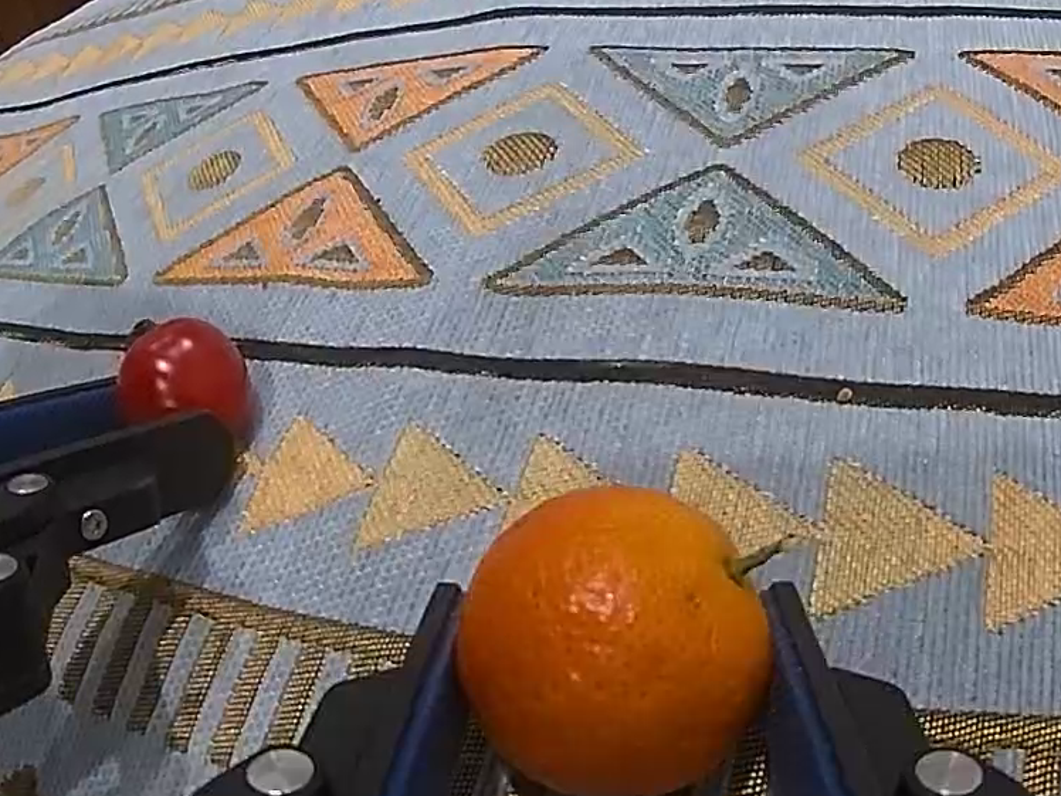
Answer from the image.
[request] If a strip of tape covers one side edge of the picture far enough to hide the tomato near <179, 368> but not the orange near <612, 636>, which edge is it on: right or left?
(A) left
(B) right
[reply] (A)
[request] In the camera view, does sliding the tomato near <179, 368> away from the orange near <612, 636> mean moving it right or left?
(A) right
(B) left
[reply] (B)
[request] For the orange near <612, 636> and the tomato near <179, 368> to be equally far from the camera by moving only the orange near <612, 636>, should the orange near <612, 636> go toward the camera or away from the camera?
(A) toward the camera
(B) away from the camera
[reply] (B)
